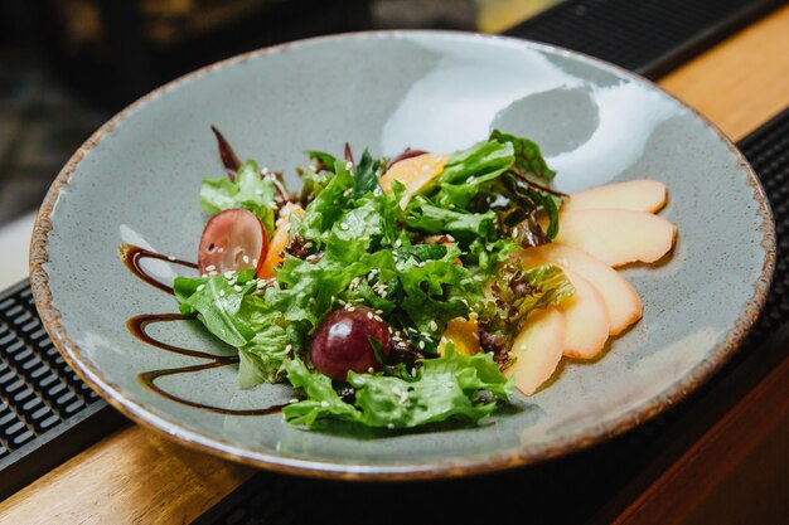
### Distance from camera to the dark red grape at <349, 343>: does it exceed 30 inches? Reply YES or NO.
NO.

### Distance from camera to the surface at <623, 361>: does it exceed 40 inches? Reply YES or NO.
NO.

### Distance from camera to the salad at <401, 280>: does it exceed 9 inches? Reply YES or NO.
YES.

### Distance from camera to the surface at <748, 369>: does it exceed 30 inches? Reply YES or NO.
NO.

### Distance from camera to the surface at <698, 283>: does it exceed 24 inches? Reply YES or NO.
NO.

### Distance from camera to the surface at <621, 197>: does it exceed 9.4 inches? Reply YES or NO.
YES.

